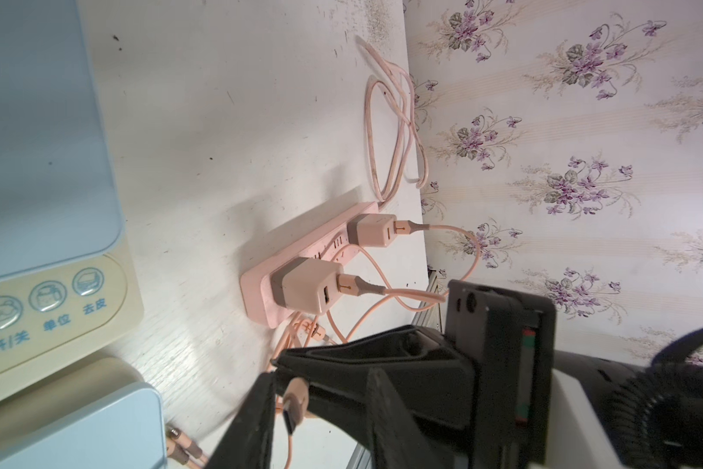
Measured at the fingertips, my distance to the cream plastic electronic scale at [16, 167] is 13.7 centimeters.
